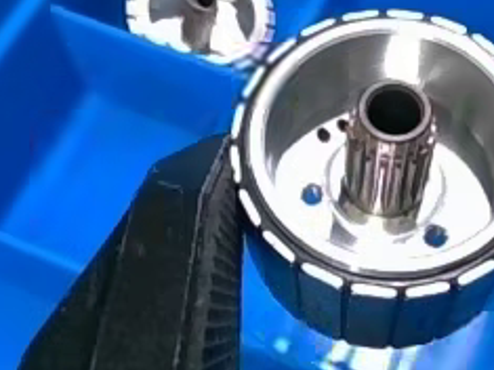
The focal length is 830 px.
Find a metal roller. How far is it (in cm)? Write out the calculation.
Location: (394, 171)
Endpoints: (296, 315), (465, 29)
Size in pixels = √((465 − 296)² + (315 − 29)²) = 332 px
Physical size ≈ 3.7 cm
Depth = focal length × physical size / size in pixels = 830 × 3.7 / 332 = 9.2 cm
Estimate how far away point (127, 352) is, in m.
0.06
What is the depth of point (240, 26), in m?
0.20
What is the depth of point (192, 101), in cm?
18.7
